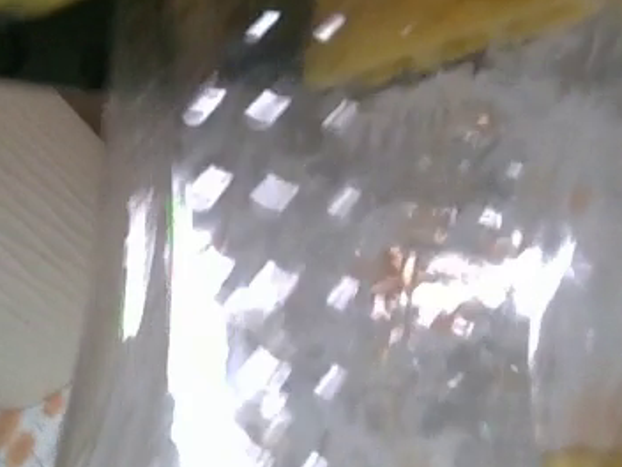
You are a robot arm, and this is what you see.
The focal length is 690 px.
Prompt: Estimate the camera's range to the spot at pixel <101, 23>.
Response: 9.7 centimeters

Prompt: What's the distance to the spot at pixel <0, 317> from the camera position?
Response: 45.4 centimeters

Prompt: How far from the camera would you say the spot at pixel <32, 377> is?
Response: 49.0 centimeters

